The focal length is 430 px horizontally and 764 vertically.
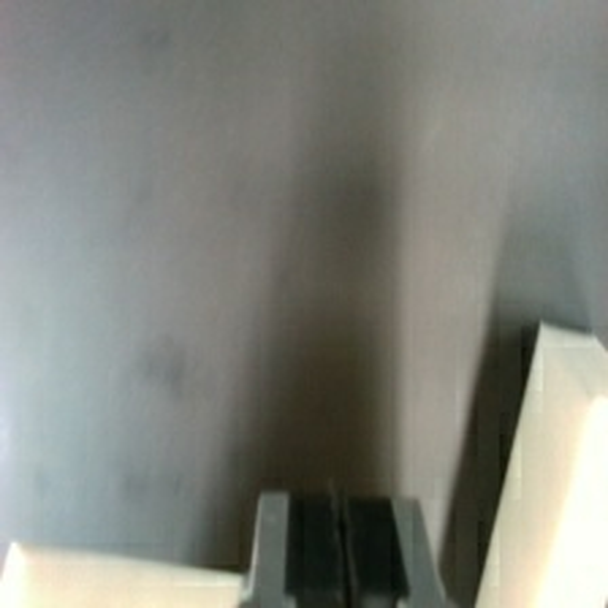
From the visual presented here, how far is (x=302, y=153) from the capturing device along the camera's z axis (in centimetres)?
12.9

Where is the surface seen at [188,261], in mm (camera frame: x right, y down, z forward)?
(-38, -7, 136)

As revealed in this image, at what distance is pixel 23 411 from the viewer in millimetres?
146

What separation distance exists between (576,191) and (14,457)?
0.193 metres

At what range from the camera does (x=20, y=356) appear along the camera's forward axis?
0.141m

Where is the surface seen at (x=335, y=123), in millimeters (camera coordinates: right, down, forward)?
(8, -29, 127)

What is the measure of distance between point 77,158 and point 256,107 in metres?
0.054

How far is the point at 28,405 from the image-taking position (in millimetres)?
145

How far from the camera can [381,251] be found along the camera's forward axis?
0.137m

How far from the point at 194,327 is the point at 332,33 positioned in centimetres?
6.8

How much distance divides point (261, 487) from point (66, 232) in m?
0.080

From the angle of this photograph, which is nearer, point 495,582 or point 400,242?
point 400,242

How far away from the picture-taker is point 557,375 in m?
0.135

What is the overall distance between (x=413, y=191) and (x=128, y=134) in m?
0.086

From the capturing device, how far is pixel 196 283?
0.137 meters

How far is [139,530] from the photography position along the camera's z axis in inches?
6.25

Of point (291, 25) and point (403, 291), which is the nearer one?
point (291, 25)

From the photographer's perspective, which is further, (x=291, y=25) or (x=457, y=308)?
(x=457, y=308)

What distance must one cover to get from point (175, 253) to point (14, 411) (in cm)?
6.5

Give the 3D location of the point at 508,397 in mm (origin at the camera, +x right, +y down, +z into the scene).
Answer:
(70, 19, 151)

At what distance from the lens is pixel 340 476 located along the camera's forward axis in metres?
0.156
